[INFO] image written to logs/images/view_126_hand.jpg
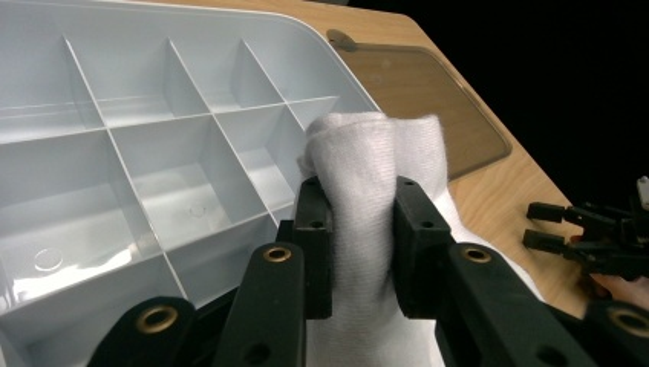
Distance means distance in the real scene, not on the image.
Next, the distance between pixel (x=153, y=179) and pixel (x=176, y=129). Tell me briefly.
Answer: Somewhere around 5.2 centimeters.
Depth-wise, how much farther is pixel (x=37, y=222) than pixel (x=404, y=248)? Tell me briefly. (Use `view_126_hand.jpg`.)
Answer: I'd say 12.7 centimeters.
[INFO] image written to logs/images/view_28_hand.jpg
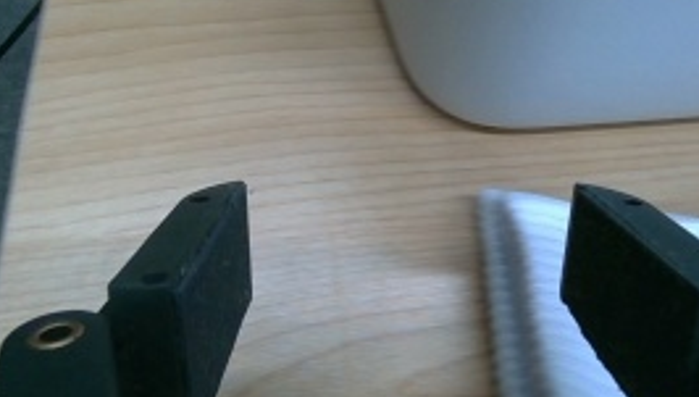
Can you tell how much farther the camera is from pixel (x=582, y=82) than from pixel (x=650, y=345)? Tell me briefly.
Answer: Close to 11.9 centimeters.
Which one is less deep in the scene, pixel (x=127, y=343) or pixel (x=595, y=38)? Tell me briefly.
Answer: Looks like pixel (x=127, y=343).
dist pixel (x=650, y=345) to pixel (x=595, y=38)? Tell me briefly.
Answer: Roughly 12.9 centimeters in a straight line.
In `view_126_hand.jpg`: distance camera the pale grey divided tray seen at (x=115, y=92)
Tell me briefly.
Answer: It's 27.7 centimeters away.
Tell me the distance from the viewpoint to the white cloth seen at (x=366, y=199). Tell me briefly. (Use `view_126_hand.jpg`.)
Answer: About 9.2 centimeters.
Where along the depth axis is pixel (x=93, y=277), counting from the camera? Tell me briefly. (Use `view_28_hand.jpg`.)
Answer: Approximately 16.5 centimeters.
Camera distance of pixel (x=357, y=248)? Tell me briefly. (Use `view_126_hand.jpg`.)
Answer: Estimated at 9.1 centimeters.
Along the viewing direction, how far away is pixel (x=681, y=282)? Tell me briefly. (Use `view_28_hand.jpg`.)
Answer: Close to 7.3 centimeters.
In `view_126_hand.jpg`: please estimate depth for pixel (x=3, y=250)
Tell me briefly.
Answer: It's 19.5 centimeters away.
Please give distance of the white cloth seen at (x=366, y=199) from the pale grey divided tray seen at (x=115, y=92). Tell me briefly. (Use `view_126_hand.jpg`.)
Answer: roughly 27.6 centimeters
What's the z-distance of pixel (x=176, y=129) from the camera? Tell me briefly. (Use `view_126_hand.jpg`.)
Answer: Depth: 24.0 centimeters.
